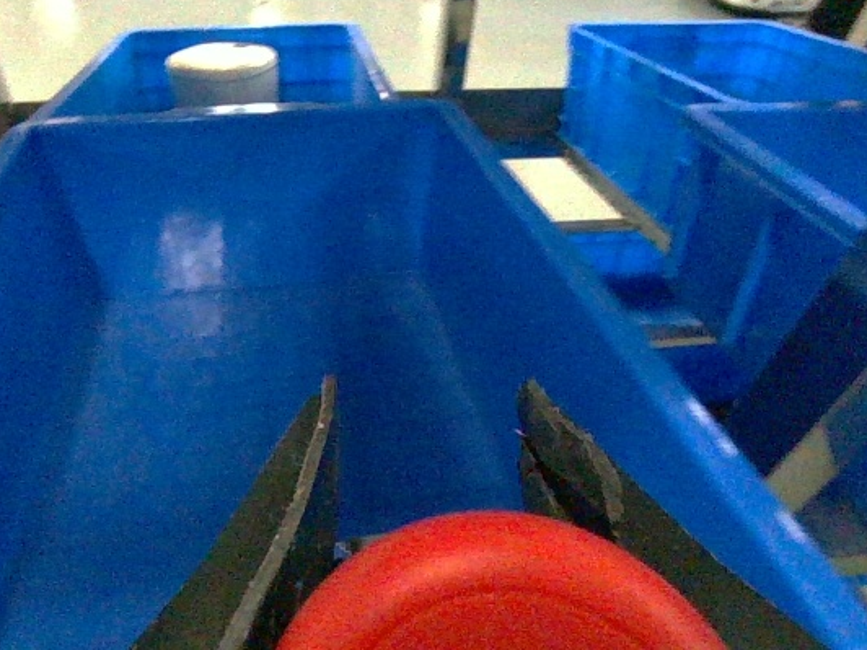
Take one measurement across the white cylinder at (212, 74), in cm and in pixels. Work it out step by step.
True size ≈ 13.8 cm
Edges: (170, 77), (278, 70)
Size in the image = √((278 − 170)² + (77 − 70)²) = 108 px
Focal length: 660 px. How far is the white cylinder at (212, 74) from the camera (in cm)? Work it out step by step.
Distance from the camera = focal length × true size / size in the image = 660 × 13.8 / 108 = 84.3 cm
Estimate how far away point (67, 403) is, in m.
0.499
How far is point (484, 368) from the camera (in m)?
0.478
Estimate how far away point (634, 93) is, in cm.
80.4
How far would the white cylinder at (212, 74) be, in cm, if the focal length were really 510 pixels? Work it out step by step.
Distance from the camera = focal length × true size / size in the image = 510 × 13.8 / 108 = 65.2 cm
